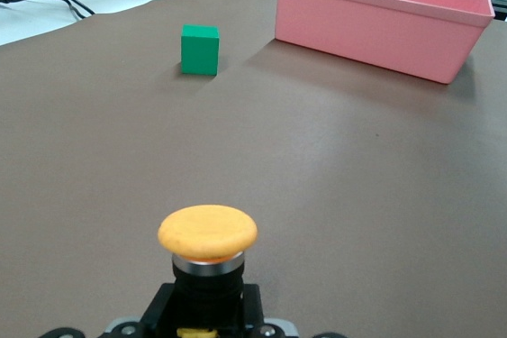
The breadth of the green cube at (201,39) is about 4.8 cm.
